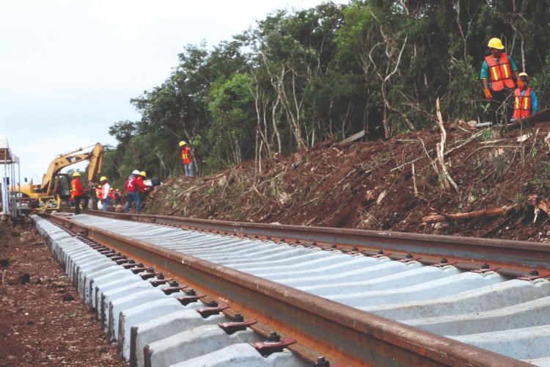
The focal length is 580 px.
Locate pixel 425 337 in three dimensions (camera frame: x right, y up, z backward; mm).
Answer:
(472, -482, -1829)

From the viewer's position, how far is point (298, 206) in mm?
11172

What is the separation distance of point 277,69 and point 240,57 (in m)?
16.2

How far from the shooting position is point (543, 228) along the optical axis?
19.5 feet

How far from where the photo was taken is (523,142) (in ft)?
24.2

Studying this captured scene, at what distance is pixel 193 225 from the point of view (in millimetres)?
10414

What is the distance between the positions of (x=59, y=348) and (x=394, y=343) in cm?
277

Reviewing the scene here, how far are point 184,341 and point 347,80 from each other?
852 inches

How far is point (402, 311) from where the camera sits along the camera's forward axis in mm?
2795

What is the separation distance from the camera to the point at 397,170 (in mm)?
9312

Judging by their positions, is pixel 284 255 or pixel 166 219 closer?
pixel 284 255

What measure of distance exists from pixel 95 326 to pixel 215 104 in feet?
89.4

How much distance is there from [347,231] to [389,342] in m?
4.01

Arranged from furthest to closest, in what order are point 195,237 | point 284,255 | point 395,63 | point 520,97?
point 395,63, point 520,97, point 195,237, point 284,255

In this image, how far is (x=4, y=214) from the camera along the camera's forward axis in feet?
61.8

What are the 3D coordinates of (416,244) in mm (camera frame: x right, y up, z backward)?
(1197, -517, -4922)

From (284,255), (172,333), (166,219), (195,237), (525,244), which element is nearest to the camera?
(172,333)

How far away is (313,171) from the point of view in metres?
11.9

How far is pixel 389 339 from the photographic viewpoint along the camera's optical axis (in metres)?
1.94

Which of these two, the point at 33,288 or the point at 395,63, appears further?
the point at 395,63

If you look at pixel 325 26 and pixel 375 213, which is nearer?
pixel 375 213

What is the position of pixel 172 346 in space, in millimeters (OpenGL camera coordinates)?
(-447, -713, -2549)

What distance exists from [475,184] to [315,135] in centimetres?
1855
